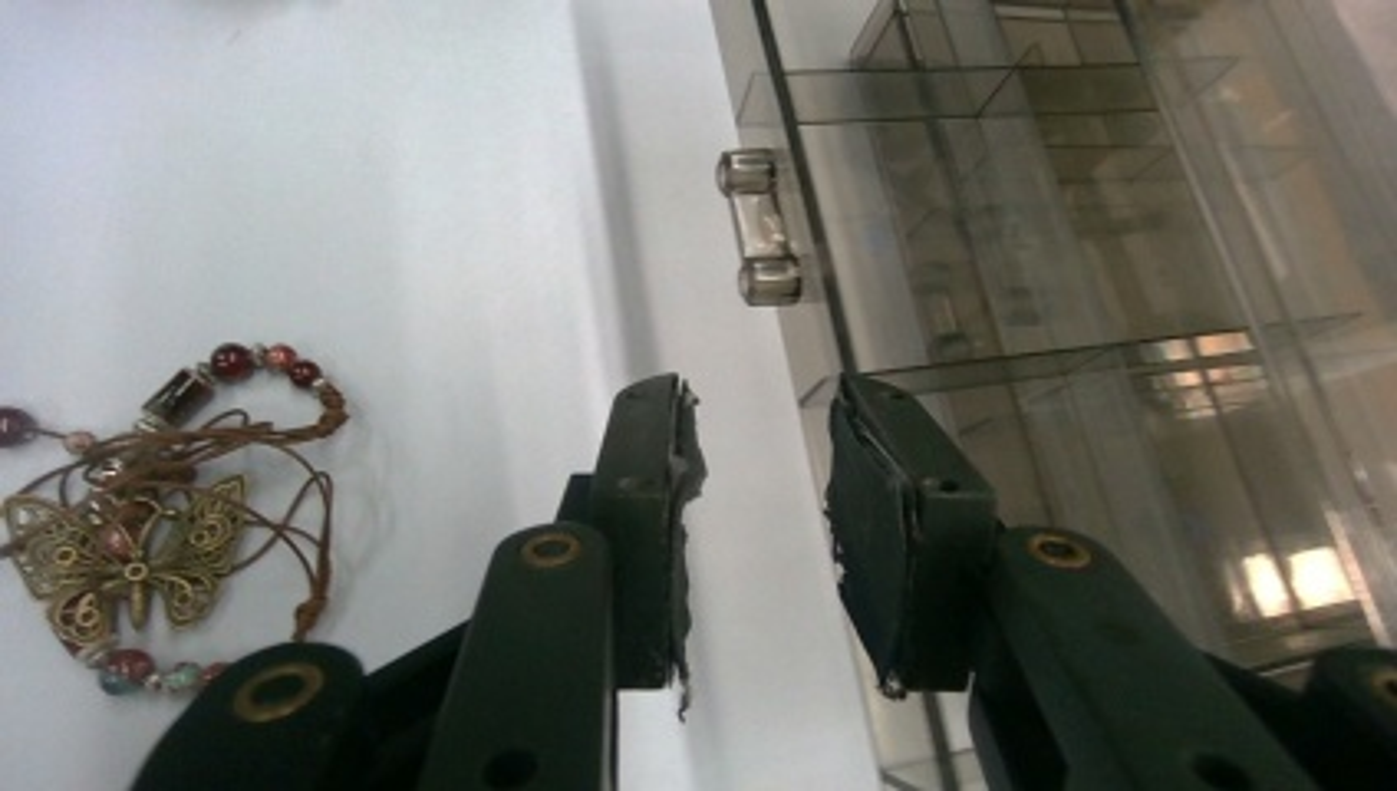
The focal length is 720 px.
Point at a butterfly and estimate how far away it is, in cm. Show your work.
Pixel: (93, 561)
Edge pixels: (125, 502), (136, 627)
Apparent size = sqrt((136 - 125)^2 + (627 - 502)^2) = 125 px
True size: about 3.0 cm
Depth = focal length * true size / apparent size = 720 * 3.0 / 125 = 17.3 cm
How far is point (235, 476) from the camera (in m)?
0.185
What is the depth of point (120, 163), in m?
0.208
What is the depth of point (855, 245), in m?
0.251
